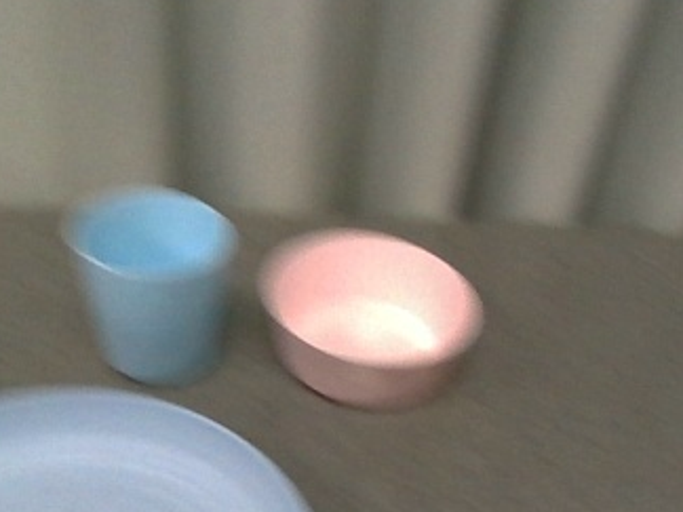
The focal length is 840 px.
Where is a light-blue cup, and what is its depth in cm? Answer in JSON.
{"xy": [150, 247], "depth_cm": 46.0}
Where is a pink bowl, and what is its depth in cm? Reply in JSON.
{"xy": [376, 321], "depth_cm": 52.6}
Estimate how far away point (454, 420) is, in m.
0.476
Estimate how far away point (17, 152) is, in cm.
54.8
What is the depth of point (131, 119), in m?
0.549
